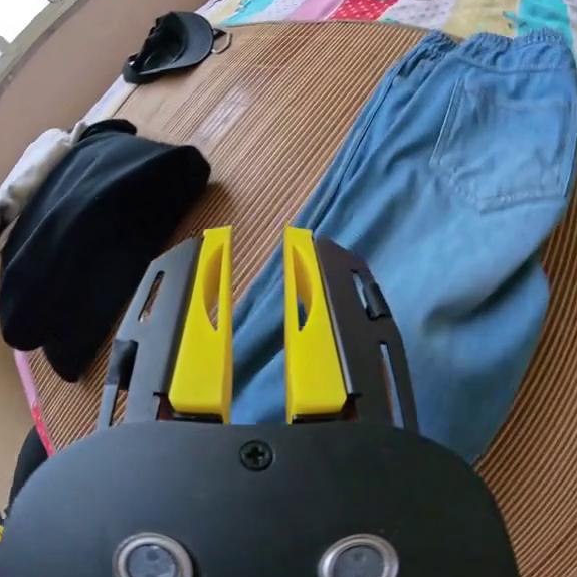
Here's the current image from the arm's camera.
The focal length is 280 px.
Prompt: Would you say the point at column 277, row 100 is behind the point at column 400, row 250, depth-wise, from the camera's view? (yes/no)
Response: yes

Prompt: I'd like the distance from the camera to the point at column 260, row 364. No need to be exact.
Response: 276 mm

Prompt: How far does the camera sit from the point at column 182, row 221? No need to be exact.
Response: 354 mm

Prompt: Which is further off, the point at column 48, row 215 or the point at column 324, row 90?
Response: the point at column 324, row 90

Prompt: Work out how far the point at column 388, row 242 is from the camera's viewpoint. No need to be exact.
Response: 258 mm

